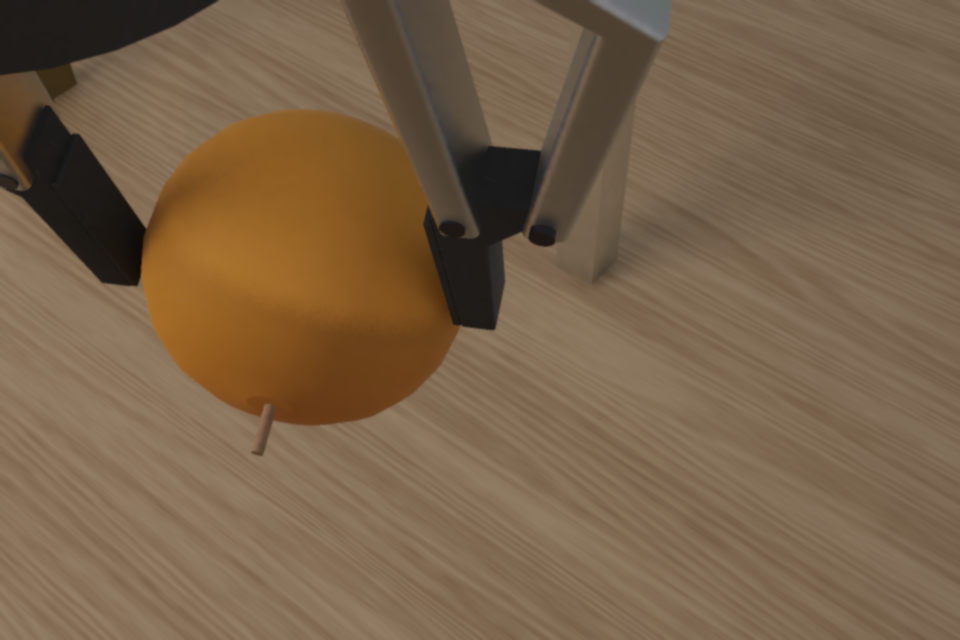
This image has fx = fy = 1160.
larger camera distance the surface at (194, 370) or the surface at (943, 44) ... the surface at (943, 44)
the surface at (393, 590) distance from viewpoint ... 4.2 ft
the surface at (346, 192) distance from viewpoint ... 0.7 ft
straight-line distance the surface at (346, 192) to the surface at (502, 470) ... 3.9 ft
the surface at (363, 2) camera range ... 0.5 ft
